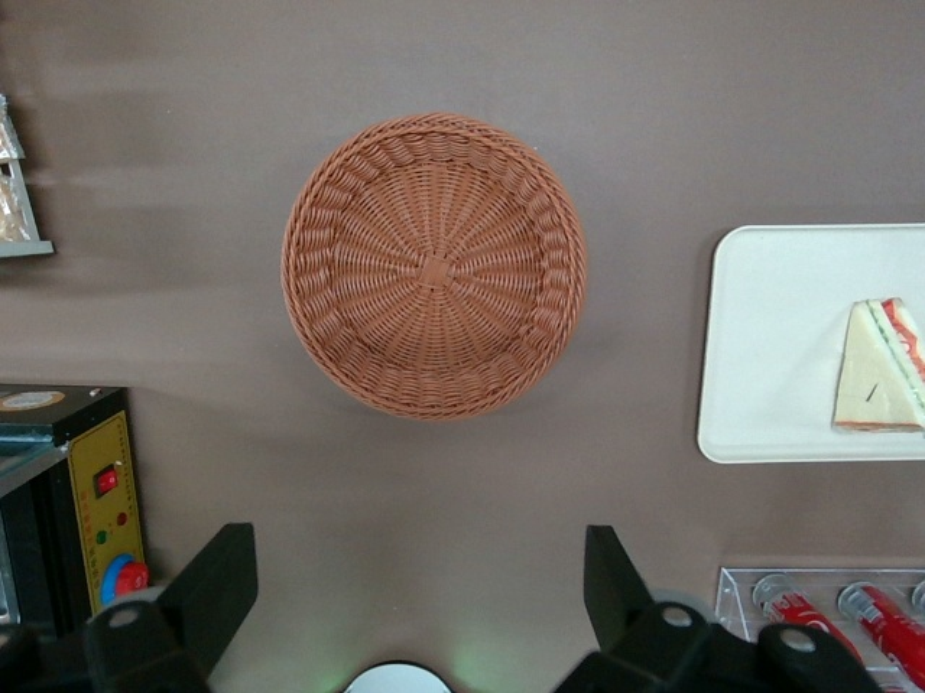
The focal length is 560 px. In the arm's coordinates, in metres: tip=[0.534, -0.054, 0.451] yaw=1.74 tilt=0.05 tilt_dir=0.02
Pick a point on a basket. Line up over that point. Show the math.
Basket: pixel (434, 267)
Where the gripper would land: (455, 316)
Error right in the picture ≈ -0.021 m
Error up in the picture ≈ 0.050 m
Picture right, in the arm's axes = (cos(yaw), sin(yaw)) = (cos(1.74), sin(1.74)) = (-0.168, 0.986)
Picture up, in the arm's axes = (-sin(yaw), cos(yaw)) = (-0.986, -0.168)
Move = error right × picture right + error up × picture up = -0.021 × (-0.168, 0.986) + 0.050 × (-0.986, -0.168) = (-0.046, -0.029) m
Goal = tip + move = (0.534, -0.054) + (-0.046, -0.029) = (0.488, -0.083) m
Length of the move = √((-0.046)² + (-0.029)²) = 0.054 m
Lined up before moving (within 0.02 m)? 0.054 ≥ 0.02, so no
